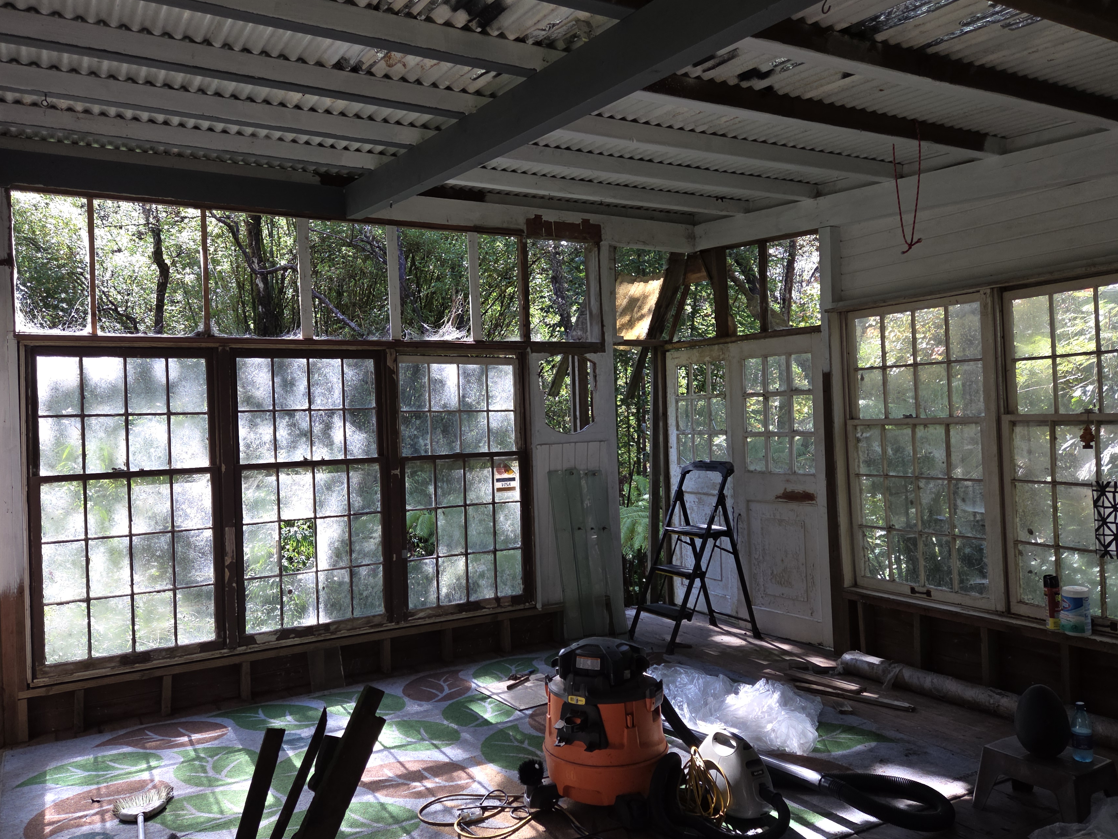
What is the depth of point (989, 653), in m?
4.60
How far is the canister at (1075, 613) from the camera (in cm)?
406.7
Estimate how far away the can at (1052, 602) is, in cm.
416.5
